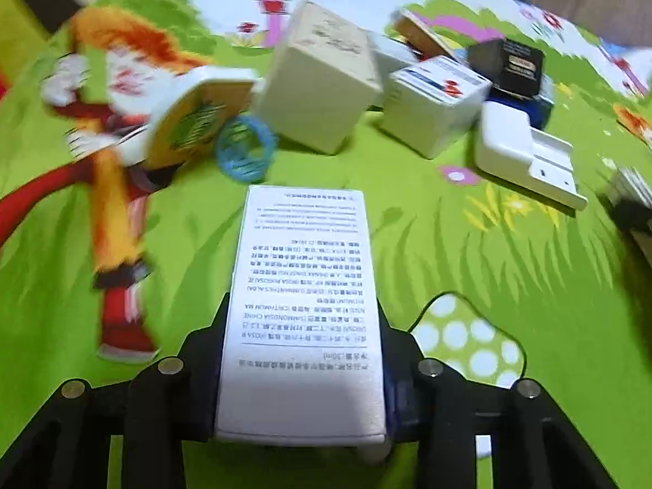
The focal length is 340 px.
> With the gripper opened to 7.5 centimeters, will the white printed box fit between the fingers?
Yep
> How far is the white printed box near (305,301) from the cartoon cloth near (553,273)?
Somewhere around 13.5 centimeters.
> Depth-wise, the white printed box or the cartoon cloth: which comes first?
Closer: the white printed box
